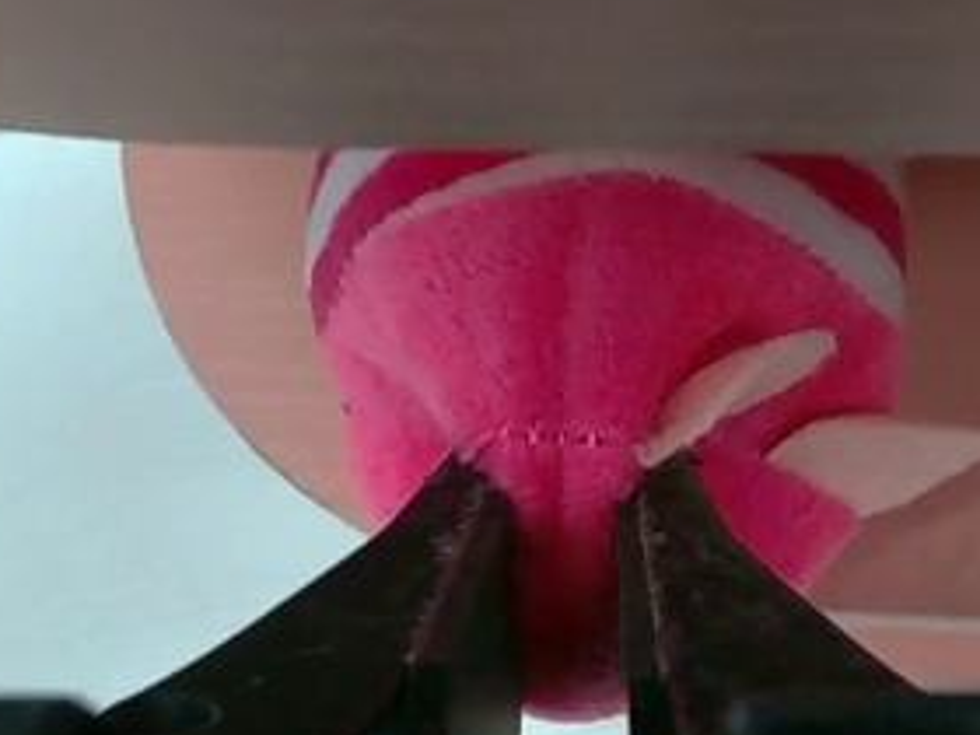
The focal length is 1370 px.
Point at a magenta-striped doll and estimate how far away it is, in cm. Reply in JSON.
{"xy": [561, 316], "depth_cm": 12.8}
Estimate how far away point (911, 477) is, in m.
0.166
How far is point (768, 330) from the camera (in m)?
0.136
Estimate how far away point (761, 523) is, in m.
0.146
